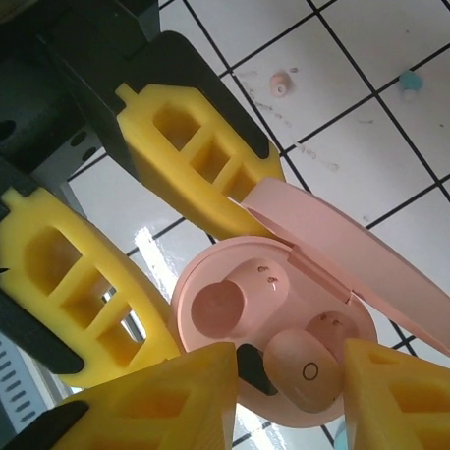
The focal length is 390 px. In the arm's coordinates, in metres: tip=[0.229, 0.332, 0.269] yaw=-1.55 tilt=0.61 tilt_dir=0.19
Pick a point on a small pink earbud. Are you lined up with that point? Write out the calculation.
Small pink earbud: at (303, 370)
Going straight down, the gripper lands at: (288, 361)
Error right in the picture ≈ 0.004 m
Error up in the picture ≈ -0.001 m
Picture right, in the arm's axes = (cos(yaw), sin(yaw)) = (cos(-1.55), sin(-1.55)) = (0.021, -1.000)
Picture up, in the arm's axes = (-sin(yaw), cos(yaw)) = (1.000, 0.021)
Move = error right × picture right + error up × picture up = 0.004 × (0.021, -1.000) + (-0.001) × (1.000, 0.021) = (-0.001, -0.004) m
New position = tip + move = (0.229, 0.332) + (-0.001, -0.004) = (0.228, 0.328) m
Distance to move = √((-0.001)² + (-0.004)²) = 0.004 m
Lined up (within 0.02 m)? 0.004 < 0.02, so yes
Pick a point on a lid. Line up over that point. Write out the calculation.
Lid: at (335, 243)
Going straight down, the gripper lands at: (288, 361)
Error right in the picture ≈ 0.012 m
Error up in the picture ≈ 0.027 m
Picture right, in the arm's axes = (cos(yaw), sin(yaw)) = (cos(-1.55), sin(-1.55)) = (0.021, -1.000)
Picture up, in the arm's axes = (-sin(yaw), cos(yaw)) = (1.000, 0.021)
Move = error right × picture right + error up × picture up = 0.012 × (0.021, -1.000) + 0.027 × (1.000, 0.021) = (0.027, -0.011) m
New position = tip + move = (0.229, 0.332) + (0.027, -0.011) = (0.256, 0.321) m
Distance to move = √(0.027² + (-0.011)²) = 0.029 m
Lined up already (within 0.02 m)? 0.029 ≥ 0.02, so no
